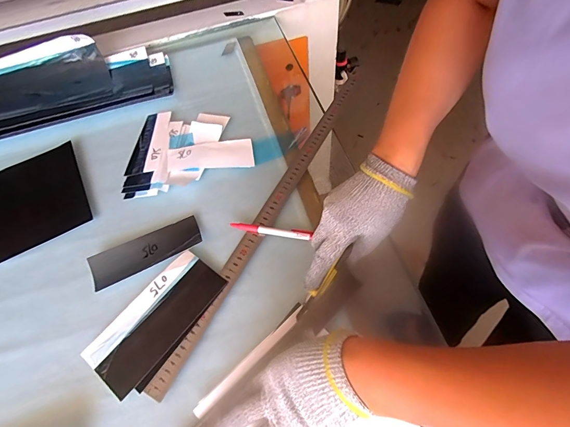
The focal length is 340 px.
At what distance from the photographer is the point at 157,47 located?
0.706 meters

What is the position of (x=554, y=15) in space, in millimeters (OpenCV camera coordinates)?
(146, -108, 183)

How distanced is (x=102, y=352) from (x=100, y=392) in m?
0.044

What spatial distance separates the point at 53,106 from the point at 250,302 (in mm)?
533

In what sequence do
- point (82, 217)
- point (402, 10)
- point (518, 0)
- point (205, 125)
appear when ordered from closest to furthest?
1. point (518, 0)
2. point (82, 217)
3. point (205, 125)
4. point (402, 10)

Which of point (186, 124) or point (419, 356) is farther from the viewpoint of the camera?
point (186, 124)

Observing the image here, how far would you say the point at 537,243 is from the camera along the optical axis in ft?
1.088

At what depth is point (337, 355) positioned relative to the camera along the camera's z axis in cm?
28.4

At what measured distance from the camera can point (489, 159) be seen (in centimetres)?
40.4

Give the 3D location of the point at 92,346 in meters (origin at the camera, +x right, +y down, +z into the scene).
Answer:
(-0.234, 0.161, 0.410)

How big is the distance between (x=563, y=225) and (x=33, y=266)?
25.51 inches

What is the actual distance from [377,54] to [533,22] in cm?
181.0

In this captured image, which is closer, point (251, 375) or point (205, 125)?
point (251, 375)

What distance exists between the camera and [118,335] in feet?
1.362

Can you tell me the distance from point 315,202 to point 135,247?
10.40 inches

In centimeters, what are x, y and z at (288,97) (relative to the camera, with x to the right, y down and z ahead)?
(1.0, -32.8, 95.1)

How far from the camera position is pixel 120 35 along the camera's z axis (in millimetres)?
759

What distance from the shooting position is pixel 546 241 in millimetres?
326

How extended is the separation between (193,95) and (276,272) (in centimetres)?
38.7

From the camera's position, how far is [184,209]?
509 mm

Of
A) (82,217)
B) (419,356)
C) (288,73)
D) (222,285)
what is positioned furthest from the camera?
(288,73)

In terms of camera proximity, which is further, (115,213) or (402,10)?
(402,10)

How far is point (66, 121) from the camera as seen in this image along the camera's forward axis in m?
0.603
